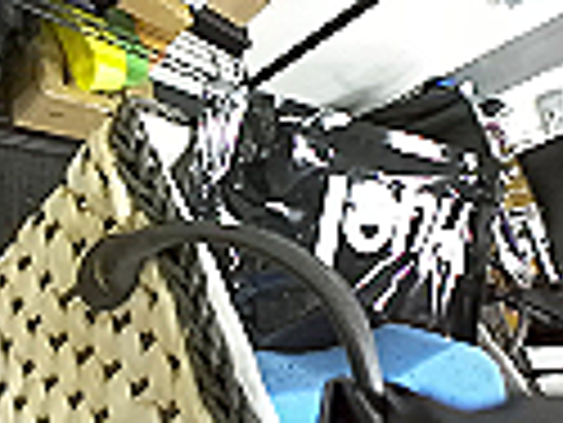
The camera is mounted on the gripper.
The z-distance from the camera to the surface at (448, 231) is 37.0 cm.
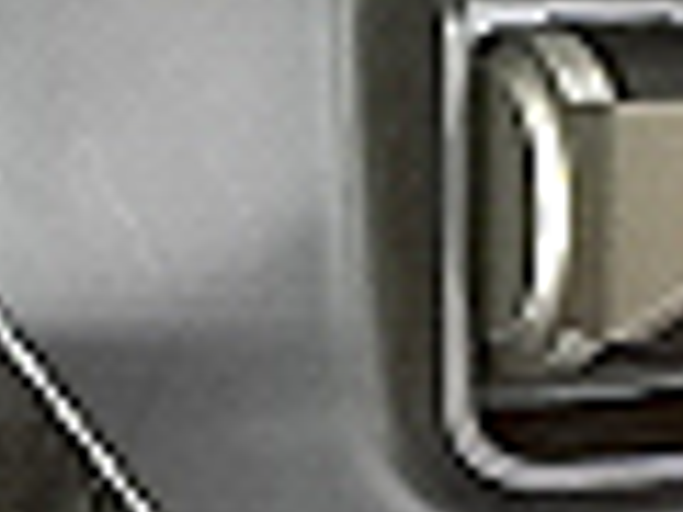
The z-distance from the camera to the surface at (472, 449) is 38.3 cm.
